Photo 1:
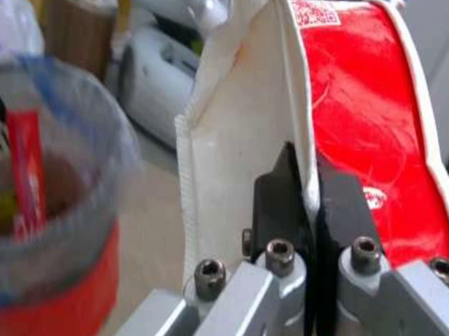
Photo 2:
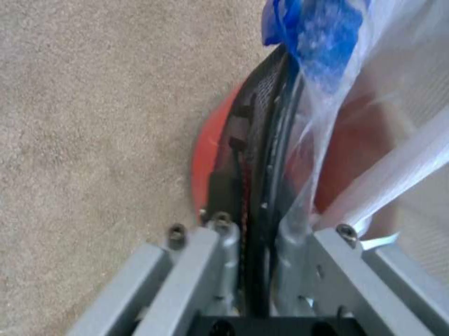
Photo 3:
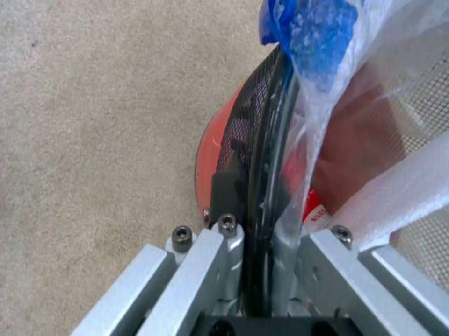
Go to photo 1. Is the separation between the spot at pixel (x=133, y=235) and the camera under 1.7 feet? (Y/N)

N.

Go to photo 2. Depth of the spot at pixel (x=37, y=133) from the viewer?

0.9 feet.

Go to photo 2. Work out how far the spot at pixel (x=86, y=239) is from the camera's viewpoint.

0.9 feet.

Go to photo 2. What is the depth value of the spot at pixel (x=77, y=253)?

0.9 feet.

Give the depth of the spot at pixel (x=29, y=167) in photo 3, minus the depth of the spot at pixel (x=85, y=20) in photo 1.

-3.0 feet.

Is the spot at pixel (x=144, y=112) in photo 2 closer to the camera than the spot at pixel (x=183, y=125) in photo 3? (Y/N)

Y.

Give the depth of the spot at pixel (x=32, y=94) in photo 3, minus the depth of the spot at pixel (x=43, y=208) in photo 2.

0.2 feet.

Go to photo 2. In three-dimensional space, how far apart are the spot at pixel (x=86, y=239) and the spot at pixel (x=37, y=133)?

0.4 feet.

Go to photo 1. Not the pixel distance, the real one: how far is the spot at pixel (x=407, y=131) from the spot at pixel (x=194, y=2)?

3.4 feet.

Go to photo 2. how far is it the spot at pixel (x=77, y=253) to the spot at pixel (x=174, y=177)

0.5 feet.

